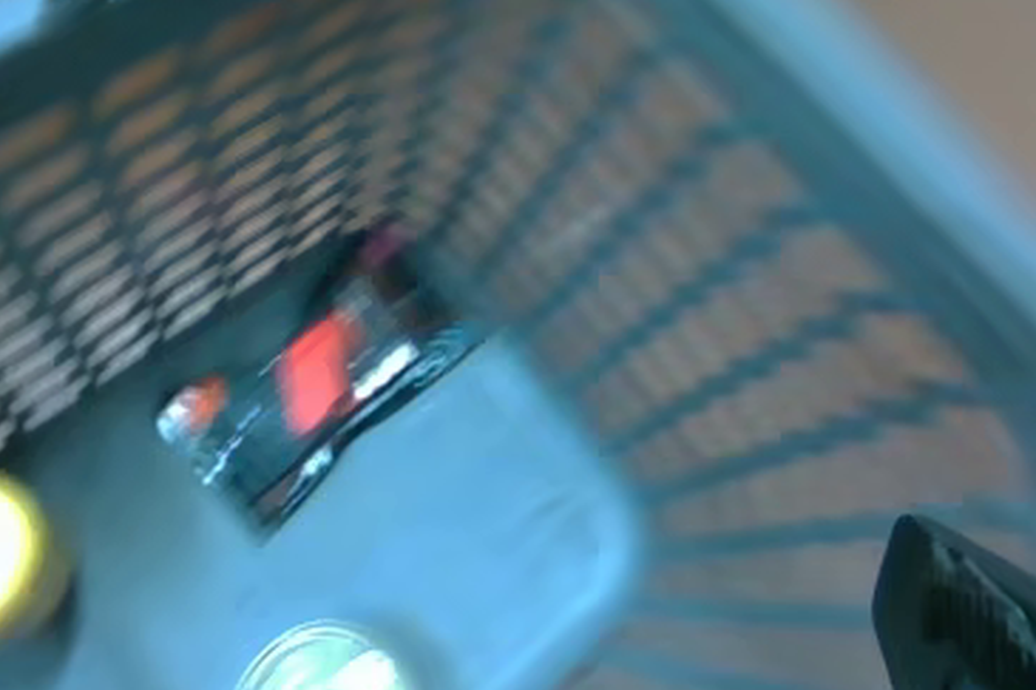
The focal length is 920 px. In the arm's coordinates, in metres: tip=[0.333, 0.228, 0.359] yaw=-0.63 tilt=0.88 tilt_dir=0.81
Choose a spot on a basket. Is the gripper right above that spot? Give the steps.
Basket: at (447, 24)
Going straight down, the gripper lands at: (285, 627)
Offset right in the picture ≈ 0.038 m
Offset up in the picture ≈ 0.204 m
Picture right, in the arm's axes = (cos(yaw), sin(yaw)) = (cos(-0.63), sin(-0.63)) = (0.808, -0.589)
Picture up, in the arm's axes = (-sin(yaw), cos(yaw)) = (0.589, 0.808)
Move = offset right × picture right + offset up × picture up = 0.038 × (0.808, -0.589) + 0.204 × (0.589, 0.808) = (0.151, 0.142) m
Goal = tip + move = (0.333, 0.228) + (0.151, 0.142) = (0.484, 0.370) m
Length of the move = √(0.151² + 0.142²) = 0.207 m
Lined up (within 0.02 m)? 0.207 ≥ 0.02, so no
